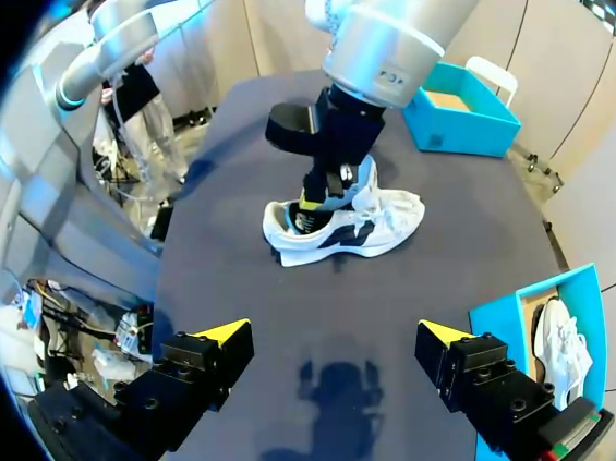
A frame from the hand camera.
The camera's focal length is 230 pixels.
measured depth of pixel (367, 404) (millimetres): 283
measured distance pixel (497, 178) to pixel (155, 154) (millimetres): 1849
which nearer pixel (403, 234) or pixel (200, 152): pixel (403, 234)
depth order pixel (155, 154) vs pixel (497, 178) - farther: pixel (155, 154)
pixel (214, 277) depth (millimetres): 427
